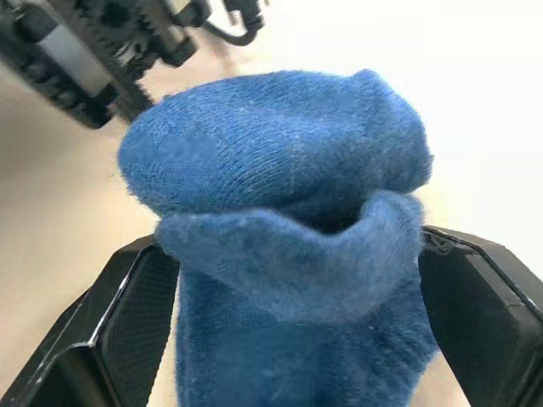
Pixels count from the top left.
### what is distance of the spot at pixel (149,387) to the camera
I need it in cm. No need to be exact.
7 centimeters

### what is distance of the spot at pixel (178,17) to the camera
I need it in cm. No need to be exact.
12 centimeters

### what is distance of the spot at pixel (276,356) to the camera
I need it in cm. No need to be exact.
10 centimeters

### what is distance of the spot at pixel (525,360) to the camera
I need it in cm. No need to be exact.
6 centimeters

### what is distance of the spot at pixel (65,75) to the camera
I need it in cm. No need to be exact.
9 centimeters

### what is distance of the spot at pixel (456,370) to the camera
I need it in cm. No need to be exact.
7 centimeters

